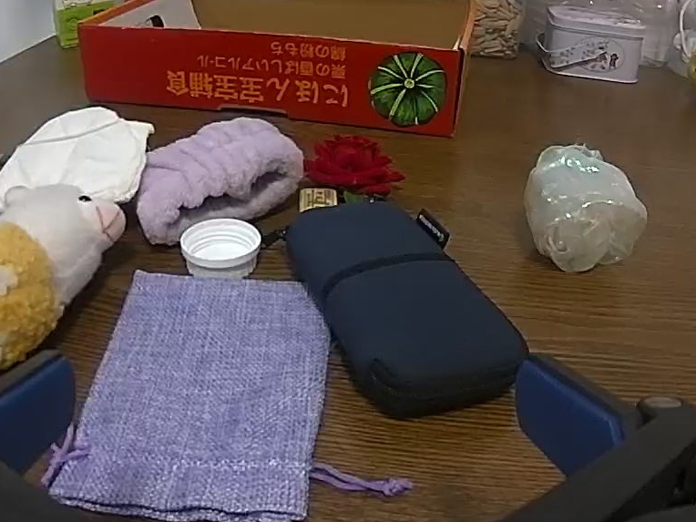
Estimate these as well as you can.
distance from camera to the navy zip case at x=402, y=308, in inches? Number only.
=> 11
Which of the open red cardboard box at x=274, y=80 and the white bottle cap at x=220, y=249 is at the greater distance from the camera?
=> open red cardboard box
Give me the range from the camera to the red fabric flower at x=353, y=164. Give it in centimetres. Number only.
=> 40
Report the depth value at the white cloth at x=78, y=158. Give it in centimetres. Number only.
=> 38
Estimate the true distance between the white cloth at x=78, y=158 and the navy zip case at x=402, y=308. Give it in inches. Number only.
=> 8
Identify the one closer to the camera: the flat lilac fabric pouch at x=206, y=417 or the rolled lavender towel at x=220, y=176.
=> flat lilac fabric pouch
